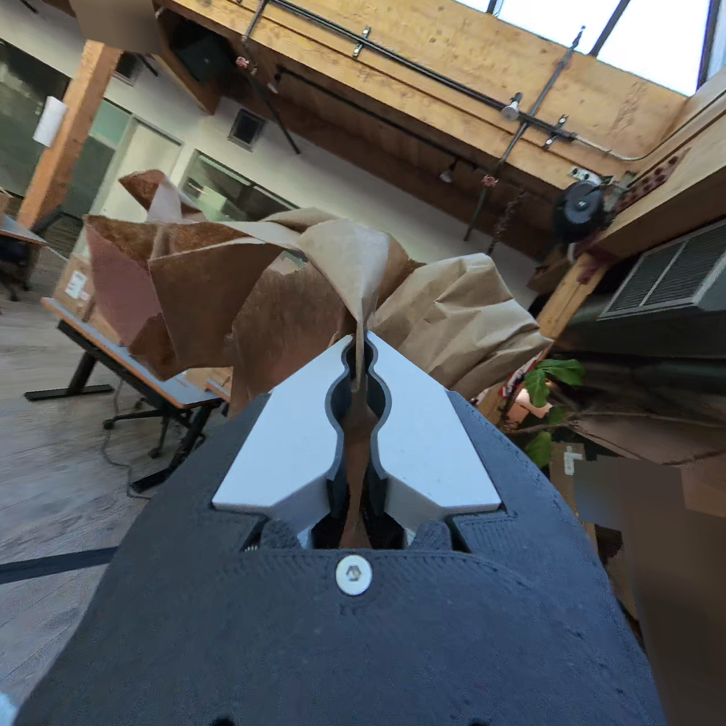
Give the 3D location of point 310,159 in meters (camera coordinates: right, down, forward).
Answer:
(-0.672, -2.616, 3.907)

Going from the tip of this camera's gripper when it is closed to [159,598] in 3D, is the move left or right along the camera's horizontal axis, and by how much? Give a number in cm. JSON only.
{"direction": "left", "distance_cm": 3.3}

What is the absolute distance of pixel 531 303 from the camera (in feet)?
11.55

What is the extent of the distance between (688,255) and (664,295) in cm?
23.2

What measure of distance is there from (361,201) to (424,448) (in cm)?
428.2

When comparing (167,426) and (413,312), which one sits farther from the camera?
(167,426)

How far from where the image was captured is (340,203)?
12.751ft

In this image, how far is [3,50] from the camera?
14.753ft

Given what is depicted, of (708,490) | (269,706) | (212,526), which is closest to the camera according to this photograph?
(269,706)

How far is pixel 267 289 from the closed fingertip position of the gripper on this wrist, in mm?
69

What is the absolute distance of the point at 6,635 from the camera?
42.80 inches

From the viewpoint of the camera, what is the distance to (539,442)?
6.575 ft

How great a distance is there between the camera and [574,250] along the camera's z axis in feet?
7.84

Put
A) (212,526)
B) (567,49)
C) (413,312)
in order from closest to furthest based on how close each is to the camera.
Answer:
(212,526), (413,312), (567,49)

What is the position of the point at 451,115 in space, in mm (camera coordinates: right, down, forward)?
(685, -1914, 2352)

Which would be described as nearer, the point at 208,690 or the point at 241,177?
the point at 208,690

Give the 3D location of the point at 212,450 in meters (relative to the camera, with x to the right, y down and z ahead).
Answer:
(-0.038, 0.022, 0.077)

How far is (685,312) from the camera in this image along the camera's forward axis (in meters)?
1.34

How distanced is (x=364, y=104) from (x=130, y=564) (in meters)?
3.46

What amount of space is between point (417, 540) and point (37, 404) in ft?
9.82

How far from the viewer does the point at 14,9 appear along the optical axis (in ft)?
15.07

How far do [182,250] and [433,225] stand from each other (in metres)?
3.96

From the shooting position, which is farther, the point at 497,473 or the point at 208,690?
the point at 497,473

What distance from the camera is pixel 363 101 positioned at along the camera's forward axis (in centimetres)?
261.8

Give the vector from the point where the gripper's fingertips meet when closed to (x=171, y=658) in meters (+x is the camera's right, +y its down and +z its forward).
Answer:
(-0.026, 0.055, -0.111)

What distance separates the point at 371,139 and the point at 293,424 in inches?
174.76

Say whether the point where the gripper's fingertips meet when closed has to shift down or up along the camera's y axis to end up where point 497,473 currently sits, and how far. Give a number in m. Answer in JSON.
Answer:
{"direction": "down", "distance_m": 0.040}
